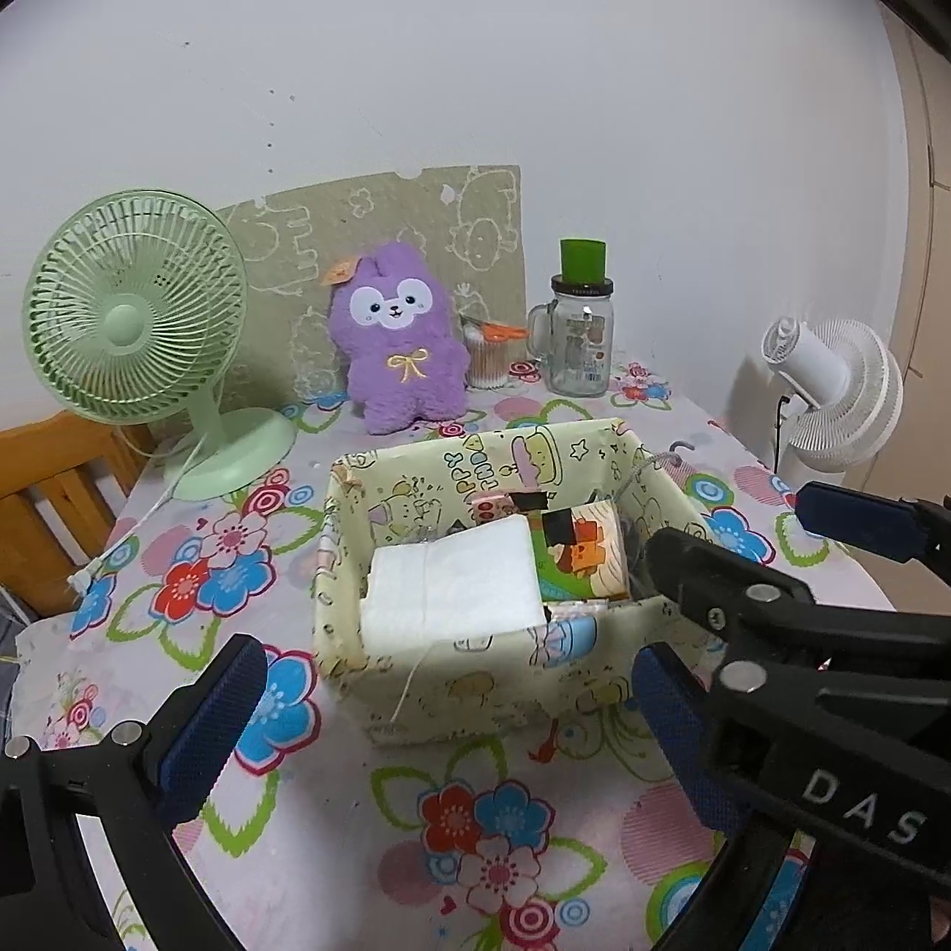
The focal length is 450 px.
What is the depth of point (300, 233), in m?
0.445
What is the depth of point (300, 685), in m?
0.264
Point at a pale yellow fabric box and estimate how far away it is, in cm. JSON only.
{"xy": [402, 493], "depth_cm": 29.1}
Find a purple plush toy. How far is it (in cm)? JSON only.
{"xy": [390, 315], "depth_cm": 44.4}
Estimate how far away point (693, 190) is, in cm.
47.4
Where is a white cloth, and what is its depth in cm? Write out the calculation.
Position in the image: (471, 582)
Edges: (360, 603), (535, 568)
Size in the image = sqrt((535 - 360)**2 + (603 - 568)**2) = 178 px
Actual size ~ 8.9 cm
Distance from the camera = focal length * actual size / size in the image = 450 * 8.9 / 178 = 22.5 cm
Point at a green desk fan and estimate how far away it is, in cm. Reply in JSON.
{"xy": [134, 312], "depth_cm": 26.2}
